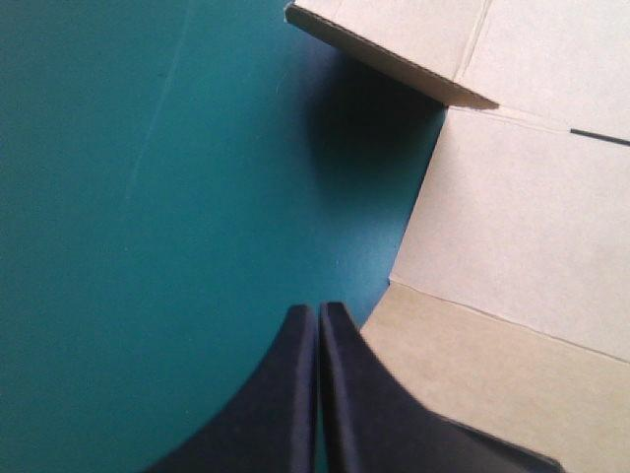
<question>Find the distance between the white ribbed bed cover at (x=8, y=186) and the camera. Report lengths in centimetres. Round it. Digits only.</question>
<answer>Can't see any white ribbed bed cover.</answer>
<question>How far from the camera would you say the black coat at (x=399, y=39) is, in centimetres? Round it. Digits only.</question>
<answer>Not found.</answer>
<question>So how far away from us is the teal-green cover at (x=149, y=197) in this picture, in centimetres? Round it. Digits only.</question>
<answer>26</answer>
